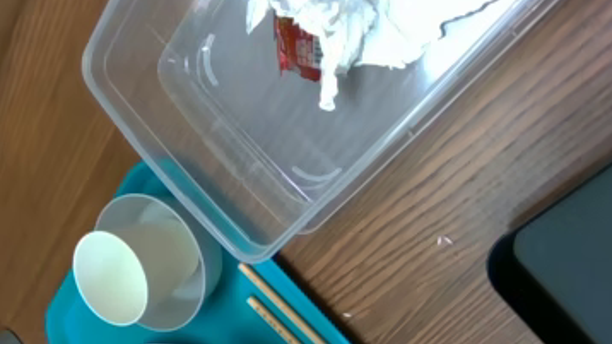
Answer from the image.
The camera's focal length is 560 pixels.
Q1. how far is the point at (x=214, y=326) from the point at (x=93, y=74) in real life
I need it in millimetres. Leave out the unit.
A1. 250

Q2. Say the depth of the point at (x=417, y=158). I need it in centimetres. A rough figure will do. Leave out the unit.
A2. 39

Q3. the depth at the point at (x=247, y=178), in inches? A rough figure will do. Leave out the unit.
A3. 18

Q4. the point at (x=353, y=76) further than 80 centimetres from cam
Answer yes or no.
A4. No

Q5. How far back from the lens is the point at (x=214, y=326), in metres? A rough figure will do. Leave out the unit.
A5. 0.49

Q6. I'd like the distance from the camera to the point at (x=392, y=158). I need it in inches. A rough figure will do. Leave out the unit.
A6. 16

